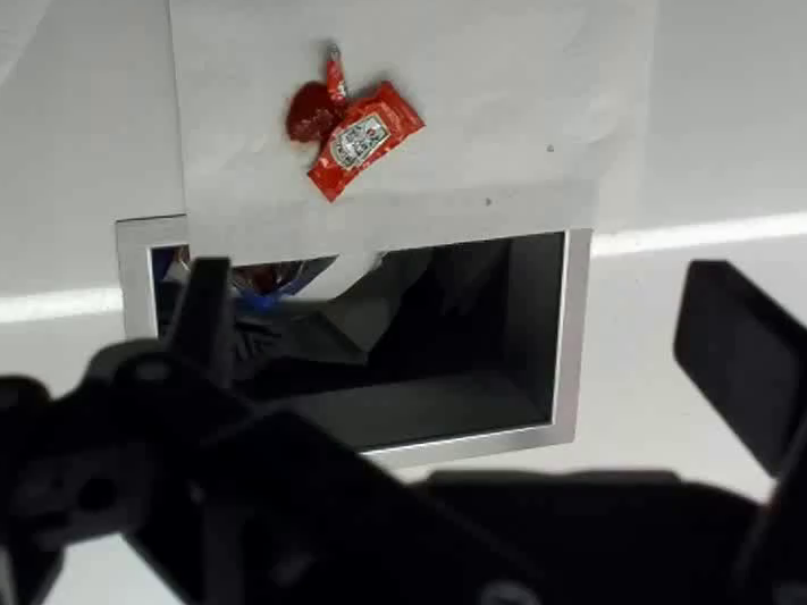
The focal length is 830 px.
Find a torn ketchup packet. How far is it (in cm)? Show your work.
Position in the image: (378, 125)
Edge pixels: (311, 178), (404, 101)
Apparent size = √((404 - 311)² + (178 - 101)²) = 121 px
True size ≈ 6.8 cm
Distance = focal length · true size / apparent size = 830 · 6.8 / 121 = 46.6 cm
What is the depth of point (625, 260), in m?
0.536
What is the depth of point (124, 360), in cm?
11.6
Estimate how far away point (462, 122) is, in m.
0.485
